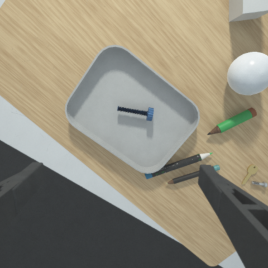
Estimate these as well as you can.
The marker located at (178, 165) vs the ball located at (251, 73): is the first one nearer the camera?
No
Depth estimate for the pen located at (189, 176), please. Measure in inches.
16 inches
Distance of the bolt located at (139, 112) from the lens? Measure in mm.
359 millimetres
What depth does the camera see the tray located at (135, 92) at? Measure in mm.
364 millimetres
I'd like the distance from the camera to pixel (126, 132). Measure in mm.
384 millimetres
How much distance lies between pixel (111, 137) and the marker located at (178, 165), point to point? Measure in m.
0.14 metres
